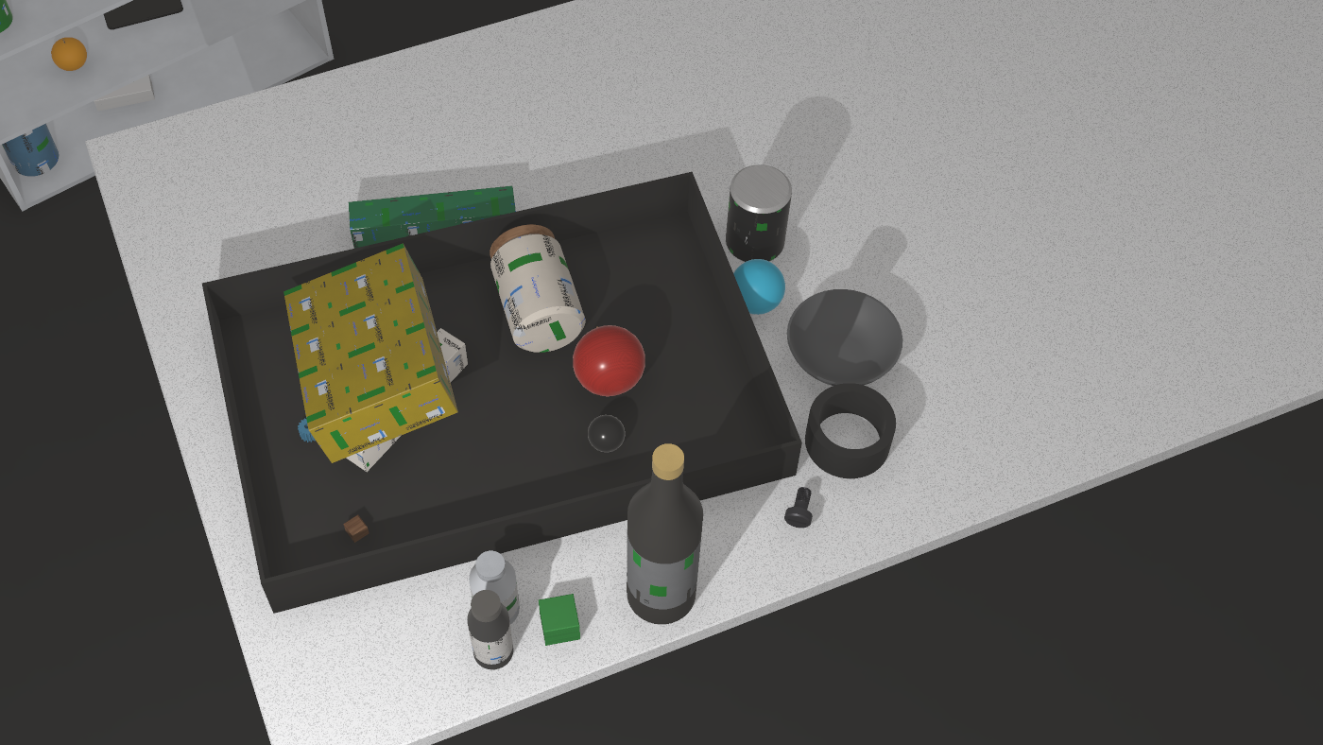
Based on this photo, what's the distance between the ball seen at (760, 285) and the block seen at (355, 528) in m? Leave out the unit.
Answer:
0.55
Based on this photo, what's the distance between the box seen at (424, 213) and the jar seen at (536, 288) in m? Leave out the unit.
Answer:
0.21
Based on this photo, what's the distance between the spot at pixel (931, 27) and the spot at pixel (712, 406) in m? Leave out the unit.
Answer:
0.69
Based on this photo, what's the distance between the spot at pixel (25, 29) and the spot at pixel (1108, 483) in m? Leave out the unit.
Answer:
2.04
Based on this photo, what's the distance between the spot at pixel (553, 463) and the spot at pixel (1262, 632) in m? Leave out the unit.
Answer:
1.43
